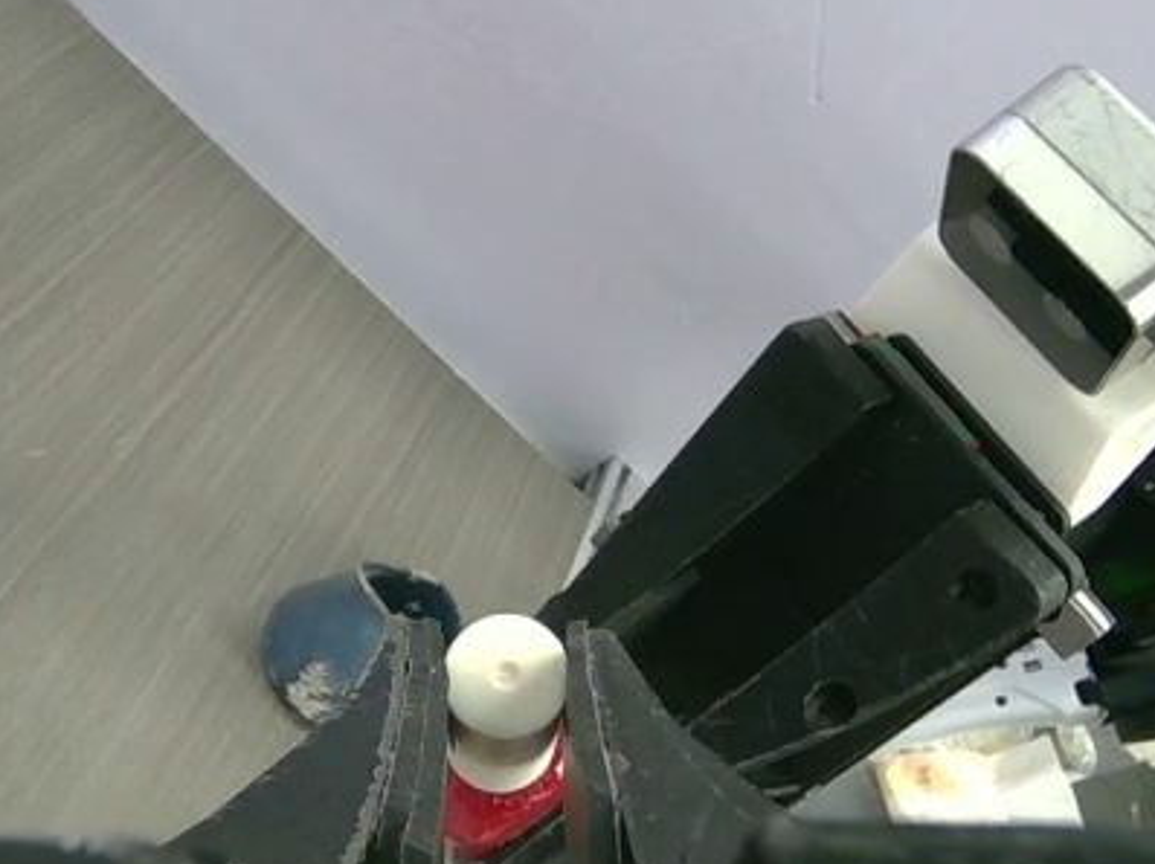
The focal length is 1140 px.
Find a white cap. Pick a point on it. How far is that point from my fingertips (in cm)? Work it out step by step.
Where the fingertips would meet: pixel (505, 633), depth ≈ 14.9 cm
White cap: pixel (506, 662), depth ≈ 13.1 cm
Forward = object depth − fingertip depth = 13.1 − 14.9 = -1.8 cm
Right of the fingertips ≈ 0.1 cm
Down from the fingertips ≈ 0.1 cm
Straight-line distance = √(forward² + right² + down²) = √((-1.8)² + 0.1² + 0.1²) = 1.8 cm
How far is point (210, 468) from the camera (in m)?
0.66
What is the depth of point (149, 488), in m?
0.62
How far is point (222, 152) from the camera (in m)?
0.77
